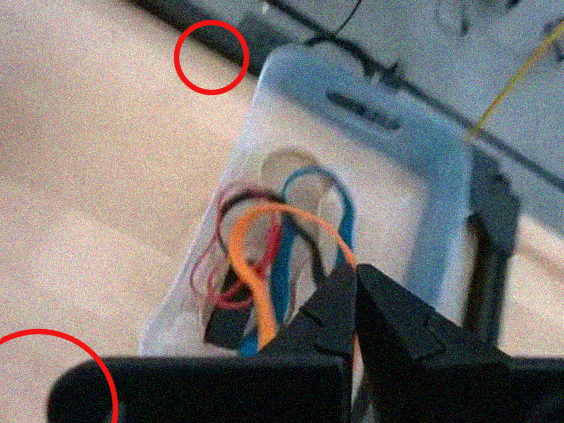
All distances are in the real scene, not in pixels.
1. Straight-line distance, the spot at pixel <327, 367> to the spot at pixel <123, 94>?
Around 27.6 centimeters, point to point.
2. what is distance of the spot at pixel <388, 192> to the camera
It's roughly 30.2 centimeters from the lens.
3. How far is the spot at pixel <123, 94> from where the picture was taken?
Roughly 26.9 centimeters.
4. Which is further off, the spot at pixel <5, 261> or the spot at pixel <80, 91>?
It's the spot at pixel <80, 91>.
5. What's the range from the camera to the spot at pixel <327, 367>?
Roughly 3.5 centimeters from the viewpoint.
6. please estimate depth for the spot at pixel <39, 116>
It's 24.8 centimeters away.
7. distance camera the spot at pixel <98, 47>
27.7 centimeters from the camera.
